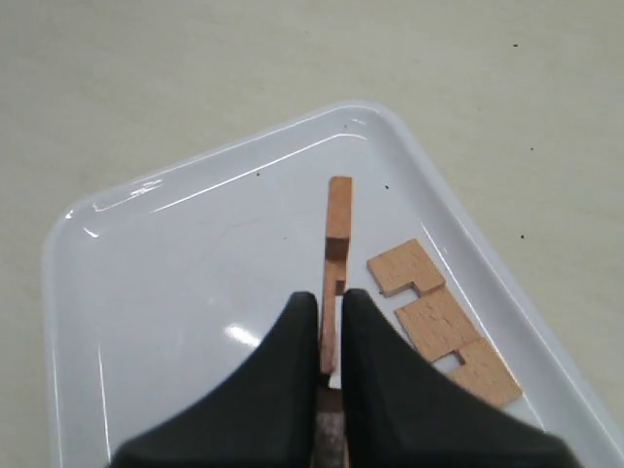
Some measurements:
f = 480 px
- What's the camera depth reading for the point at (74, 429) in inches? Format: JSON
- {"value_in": 7.7}
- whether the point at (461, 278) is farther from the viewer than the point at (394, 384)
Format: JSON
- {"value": true}
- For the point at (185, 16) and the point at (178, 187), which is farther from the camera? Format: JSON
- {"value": "point at (185, 16)"}
